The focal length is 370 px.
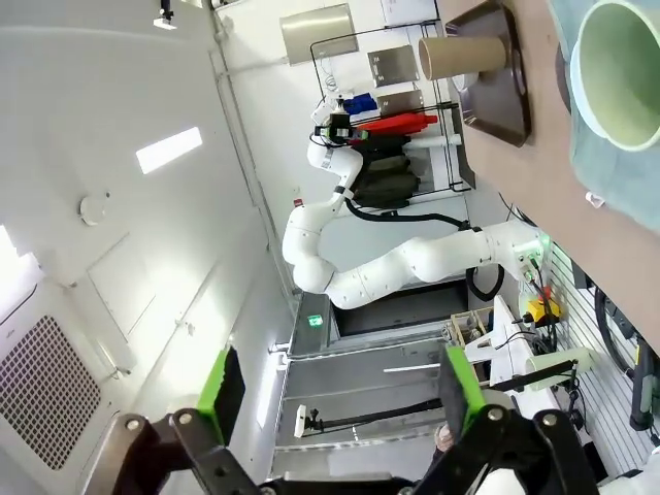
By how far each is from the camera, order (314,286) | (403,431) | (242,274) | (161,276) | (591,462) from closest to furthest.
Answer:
(591,462) → (314,286) → (161,276) → (403,431) → (242,274)

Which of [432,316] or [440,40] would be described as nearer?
[440,40]

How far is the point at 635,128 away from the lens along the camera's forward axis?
0.17 m

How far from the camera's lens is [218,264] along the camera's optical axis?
3.46 m

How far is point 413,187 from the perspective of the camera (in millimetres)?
4542

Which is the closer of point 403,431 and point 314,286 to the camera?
point 314,286

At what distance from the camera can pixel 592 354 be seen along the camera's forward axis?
0.72 meters

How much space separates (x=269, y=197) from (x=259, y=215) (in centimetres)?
30.3

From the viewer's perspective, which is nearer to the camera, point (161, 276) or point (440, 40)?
point (440, 40)

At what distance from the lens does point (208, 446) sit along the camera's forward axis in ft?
0.28

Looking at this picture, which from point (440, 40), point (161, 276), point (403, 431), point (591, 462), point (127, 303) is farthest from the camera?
point (403, 431)

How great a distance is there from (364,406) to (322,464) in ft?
2.29

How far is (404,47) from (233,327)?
3657 mm

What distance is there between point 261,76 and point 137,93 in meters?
2.14

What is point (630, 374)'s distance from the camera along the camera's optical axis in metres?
0.54

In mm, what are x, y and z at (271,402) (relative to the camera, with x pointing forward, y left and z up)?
(3817, 687, -1600)

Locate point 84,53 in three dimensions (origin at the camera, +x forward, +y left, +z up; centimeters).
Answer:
(178.0, 163.1, 131.5)

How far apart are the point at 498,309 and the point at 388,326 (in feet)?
13.05

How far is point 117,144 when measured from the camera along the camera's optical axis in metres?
2.16

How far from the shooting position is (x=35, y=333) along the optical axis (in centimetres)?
127.5

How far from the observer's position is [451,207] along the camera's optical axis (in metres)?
4.78

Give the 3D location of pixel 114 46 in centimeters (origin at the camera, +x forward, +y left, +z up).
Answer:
(211.3, 162.2, 153.8)

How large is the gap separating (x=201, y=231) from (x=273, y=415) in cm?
206.7
